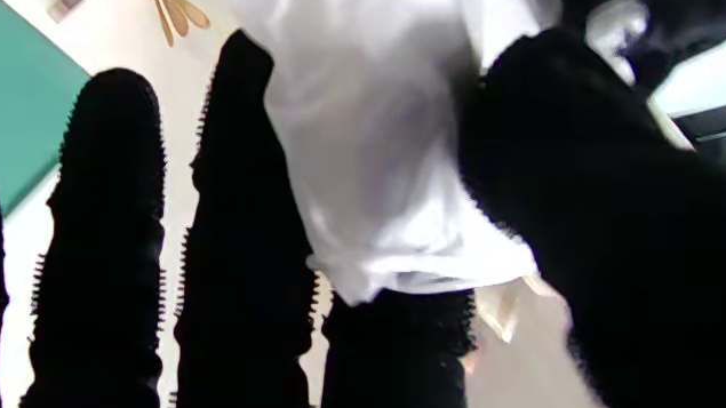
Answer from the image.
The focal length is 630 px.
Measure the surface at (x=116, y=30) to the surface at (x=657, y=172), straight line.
70.7 centimeters.
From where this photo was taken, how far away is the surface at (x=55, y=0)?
63.2 centimeters.
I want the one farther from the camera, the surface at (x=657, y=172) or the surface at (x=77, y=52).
The surface at (x=77, y=52).
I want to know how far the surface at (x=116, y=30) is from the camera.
67.4 centimeters.
